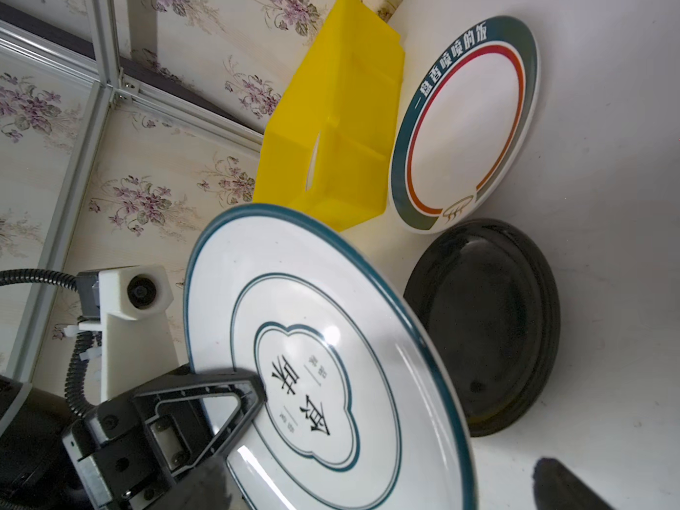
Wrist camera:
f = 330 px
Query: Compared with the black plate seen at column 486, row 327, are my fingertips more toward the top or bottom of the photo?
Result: Bottom.
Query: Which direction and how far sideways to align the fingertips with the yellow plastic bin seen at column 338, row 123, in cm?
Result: 3.8 cm to the left.
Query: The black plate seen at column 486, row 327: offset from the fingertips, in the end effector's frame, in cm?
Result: 8.4 cm to the right / 4.7 cm down / 14.3 cm forward.
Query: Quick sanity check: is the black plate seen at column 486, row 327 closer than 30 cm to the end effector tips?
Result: Yes.
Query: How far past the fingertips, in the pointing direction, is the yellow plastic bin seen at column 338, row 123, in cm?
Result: 33.4 cm.
